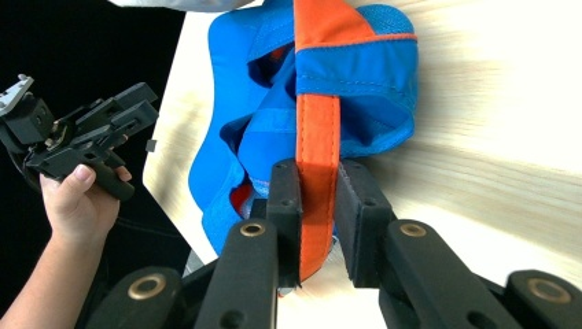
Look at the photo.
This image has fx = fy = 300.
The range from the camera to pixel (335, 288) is 161 millimeters.
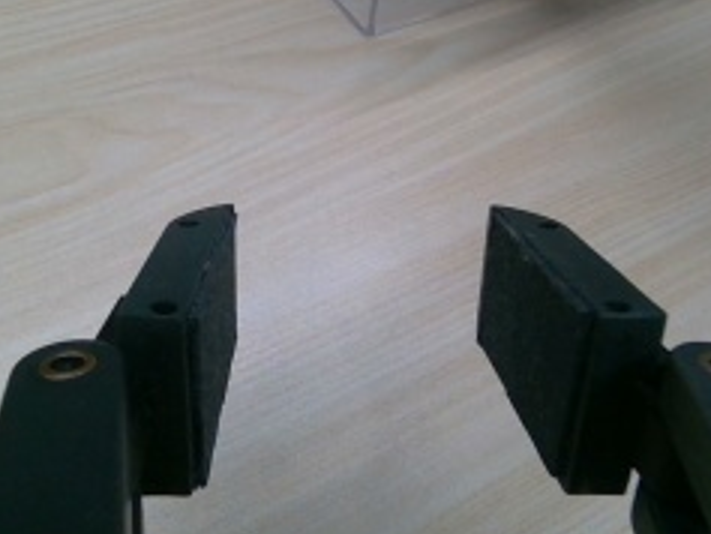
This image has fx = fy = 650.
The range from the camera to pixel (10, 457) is 59 millimeters.
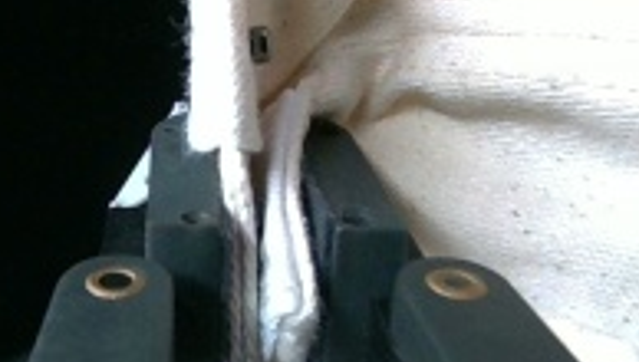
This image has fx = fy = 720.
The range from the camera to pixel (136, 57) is 1244 millimeters.
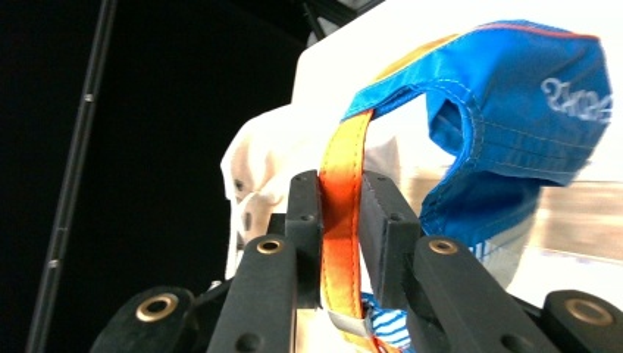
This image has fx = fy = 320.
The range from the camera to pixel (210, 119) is 1268 millimeters.
